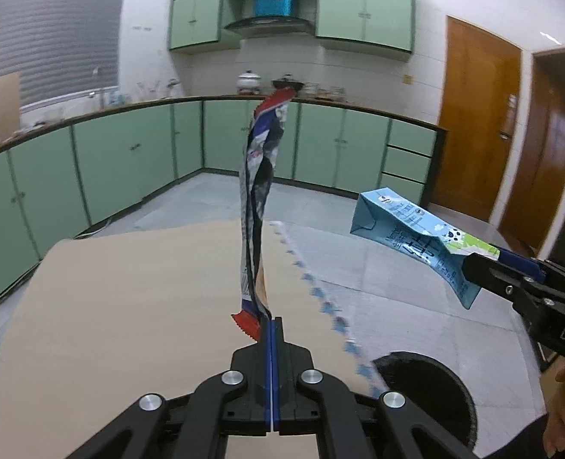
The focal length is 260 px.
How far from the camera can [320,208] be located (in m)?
1.915

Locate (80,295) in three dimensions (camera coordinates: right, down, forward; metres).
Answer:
(-0.336, 0.101, 0.330)

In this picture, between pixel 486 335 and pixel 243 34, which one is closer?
pixel 486 335

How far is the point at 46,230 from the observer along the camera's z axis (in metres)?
1.041

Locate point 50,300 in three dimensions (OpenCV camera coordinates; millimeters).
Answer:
(-396, 110, 306)

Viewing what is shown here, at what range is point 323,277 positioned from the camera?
1.225 metres

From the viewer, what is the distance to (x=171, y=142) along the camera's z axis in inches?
76.57

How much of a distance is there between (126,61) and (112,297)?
2.379m

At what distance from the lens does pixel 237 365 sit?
0.275 feet

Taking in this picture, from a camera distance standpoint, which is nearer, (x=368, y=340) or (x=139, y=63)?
(x=368, y=340)

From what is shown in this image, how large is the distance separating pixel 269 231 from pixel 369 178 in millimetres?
1695

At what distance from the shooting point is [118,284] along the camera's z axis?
1.209ft

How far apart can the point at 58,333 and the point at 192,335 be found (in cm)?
21.8

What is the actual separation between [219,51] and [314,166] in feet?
5.694

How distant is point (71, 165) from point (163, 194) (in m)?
0.900

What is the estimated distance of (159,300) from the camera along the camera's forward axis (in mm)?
353

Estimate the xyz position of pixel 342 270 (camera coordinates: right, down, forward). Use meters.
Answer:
(0.301, 0.200, 1.282)

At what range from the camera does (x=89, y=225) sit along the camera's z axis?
4.436 feet

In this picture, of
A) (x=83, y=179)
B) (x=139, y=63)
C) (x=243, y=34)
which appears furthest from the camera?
(x=243, y=34)

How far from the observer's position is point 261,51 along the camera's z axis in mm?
2244

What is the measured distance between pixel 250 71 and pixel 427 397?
2660mm

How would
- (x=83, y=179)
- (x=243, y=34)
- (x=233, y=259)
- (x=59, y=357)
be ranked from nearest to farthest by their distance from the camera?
(x=59, y=357)
(x=233, y=259)
(x=83, y=179)
(x=243, y=34)
